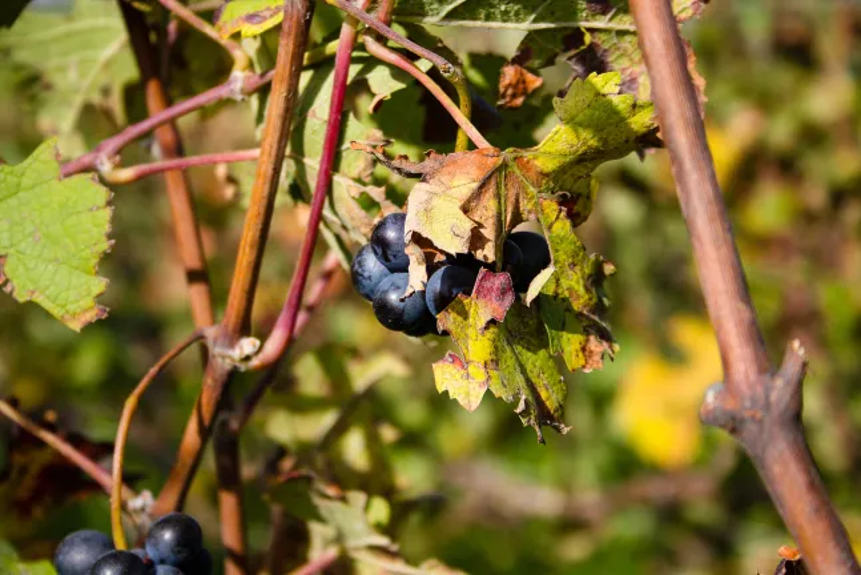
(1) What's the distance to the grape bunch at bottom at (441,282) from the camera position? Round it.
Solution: 36 centimeters
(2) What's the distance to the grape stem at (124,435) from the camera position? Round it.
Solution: 41 centimeters
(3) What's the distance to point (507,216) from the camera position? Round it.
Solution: 36 centimeters
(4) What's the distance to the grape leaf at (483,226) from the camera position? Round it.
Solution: 36 centimeters
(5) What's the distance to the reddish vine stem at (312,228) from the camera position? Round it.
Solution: 38 centimeters
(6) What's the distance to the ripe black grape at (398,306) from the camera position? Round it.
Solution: 37 centimeters
